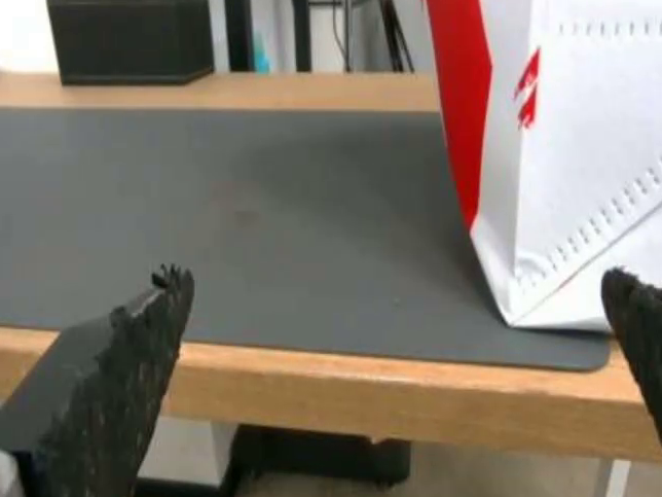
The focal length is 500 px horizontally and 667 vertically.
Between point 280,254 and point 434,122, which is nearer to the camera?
point 280,254

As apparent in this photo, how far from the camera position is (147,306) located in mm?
106

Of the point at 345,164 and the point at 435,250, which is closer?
the point at 435,250

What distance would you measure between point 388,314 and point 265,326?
62mm

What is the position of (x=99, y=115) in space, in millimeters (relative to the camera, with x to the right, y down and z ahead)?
(-271, -116, 609)

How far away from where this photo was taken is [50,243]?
33.1 centimetres

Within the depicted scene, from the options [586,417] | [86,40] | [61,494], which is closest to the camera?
[61,494]

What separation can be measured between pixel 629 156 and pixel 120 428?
20.2 centimetres

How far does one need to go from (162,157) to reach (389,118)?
234mm

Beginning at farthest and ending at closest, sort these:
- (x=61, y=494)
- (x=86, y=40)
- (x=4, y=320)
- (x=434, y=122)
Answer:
1. (x=86, y=40)
2. (x=434, y=122)
3. (x=4, y=320)
4. (x=61, y=494)

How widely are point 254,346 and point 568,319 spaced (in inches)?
5.89

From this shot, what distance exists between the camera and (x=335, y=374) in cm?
22.9

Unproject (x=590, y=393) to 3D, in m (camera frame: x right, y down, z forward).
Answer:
(0.115, 0.048, 0.212)

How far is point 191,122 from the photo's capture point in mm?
564

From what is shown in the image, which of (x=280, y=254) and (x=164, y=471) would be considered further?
(x=164, y=471)

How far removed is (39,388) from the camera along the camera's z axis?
8.2 centimetres

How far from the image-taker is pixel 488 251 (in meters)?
0.25

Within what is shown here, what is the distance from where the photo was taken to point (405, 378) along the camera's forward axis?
0.736 feet

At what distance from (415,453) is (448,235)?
3.499ft

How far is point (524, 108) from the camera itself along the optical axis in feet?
0.70

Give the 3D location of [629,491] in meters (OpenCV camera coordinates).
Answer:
(0.713, 0.434, 1.124)

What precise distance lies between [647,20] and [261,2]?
1274 millimetres

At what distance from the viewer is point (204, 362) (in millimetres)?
239
